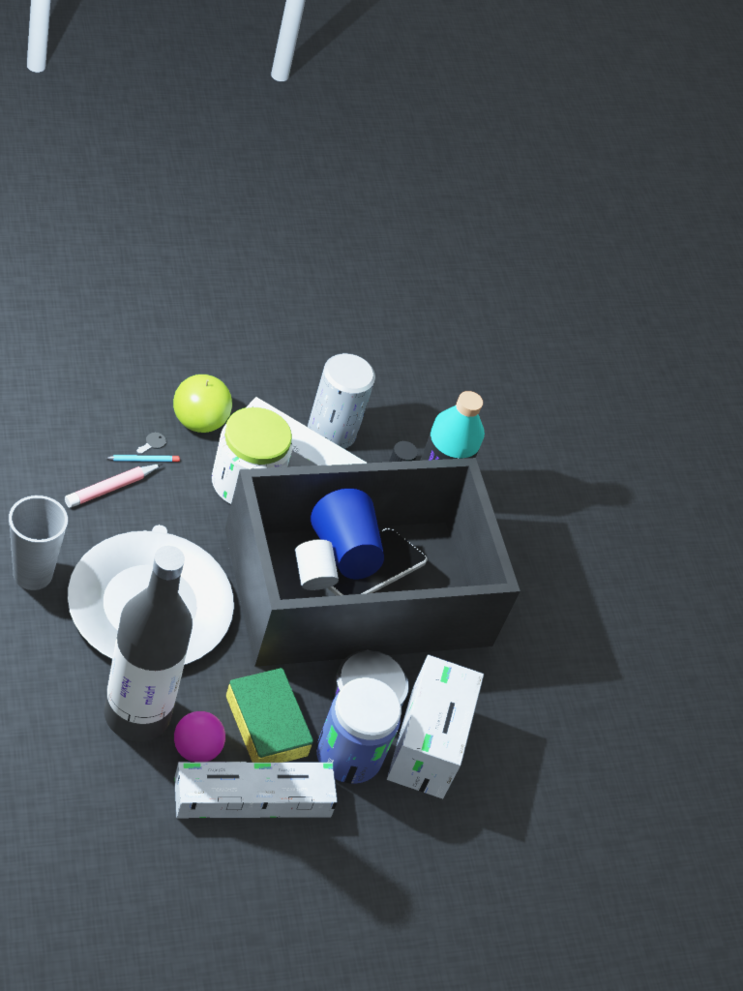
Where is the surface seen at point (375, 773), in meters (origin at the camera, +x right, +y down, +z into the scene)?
(0.005, 0.315, 1.877)

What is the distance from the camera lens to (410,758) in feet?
6.04

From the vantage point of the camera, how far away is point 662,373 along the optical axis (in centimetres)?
239.4

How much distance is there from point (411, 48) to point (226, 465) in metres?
1.03

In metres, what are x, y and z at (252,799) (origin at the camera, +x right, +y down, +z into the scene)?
(-0.128, 0.329, 1.795)

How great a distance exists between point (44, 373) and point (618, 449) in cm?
78.1

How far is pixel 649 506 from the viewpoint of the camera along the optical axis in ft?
7.32

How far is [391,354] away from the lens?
230.0 cm

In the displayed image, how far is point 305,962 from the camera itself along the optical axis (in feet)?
5.68

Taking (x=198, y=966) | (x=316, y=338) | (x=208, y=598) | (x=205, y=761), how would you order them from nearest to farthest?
(x=198, y=966) → (x=205, y=761) → (x=208, y=598) → (x=316, y=338)

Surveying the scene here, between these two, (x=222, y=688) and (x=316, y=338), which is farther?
(x=316, y=338)

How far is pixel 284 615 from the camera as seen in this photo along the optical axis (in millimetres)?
1866

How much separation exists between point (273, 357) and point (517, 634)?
0.52 meters

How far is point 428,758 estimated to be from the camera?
1.83 metres

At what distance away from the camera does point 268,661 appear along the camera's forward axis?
6.362 feet

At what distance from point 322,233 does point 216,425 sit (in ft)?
1.46

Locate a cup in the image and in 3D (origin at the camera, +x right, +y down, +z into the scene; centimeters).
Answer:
(36,540), at (-37.4, 5.0, 185.1)

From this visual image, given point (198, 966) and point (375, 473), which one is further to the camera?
point (375, 473)
